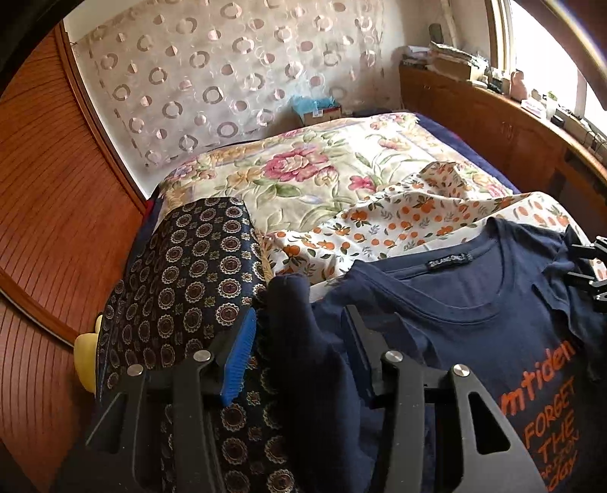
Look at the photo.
Which one is deeper in the image, the navy T-shirt at [474, 330] or the surface at [433, 245]? Use a full sentence.

Of the pair the surface at [433, 245] and the navy T-shirt at [474, 330], the one farther out is the surface at [433, 245].

Which one is deeper in the image, the surface at [336, 141] or the patterned cushion at [190, 281]? Use a full sentence.

Of the pair the patterned cushion at [190, 281] and the surface at [336, 141], the one farther out is the surface at [336, 141].

Which one is deeper in the image, the surface at [188, 245] or the surface at [414, 129]? Use a full sentence.

Of the pair the surface at [414, 129] and the surface at [188, 245], the one farther out is the surface at [414, 129].

Which one is deeper in the image, the surface at [294, 238] or the surface at [261, 87]? Use a full sentence.

Of the pair the surface at [261, 87] and the surface at [294, 238], the one farther out is the surface at [261, 87].

